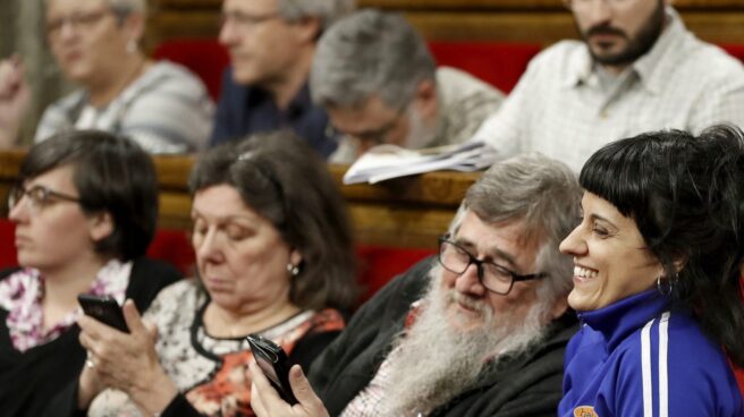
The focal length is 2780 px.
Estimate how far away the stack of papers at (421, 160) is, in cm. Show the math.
Edge pixels: (344, 175), (500, 155)
Physical span ≈ 31.5 cm
Span in the image = √((500 − 344)² + (175 − 155)²) = 157 px
Depth = focal length × physical span ÷ span in the image = 2780 × 31.5 ÷ 157 = 557.8 cm
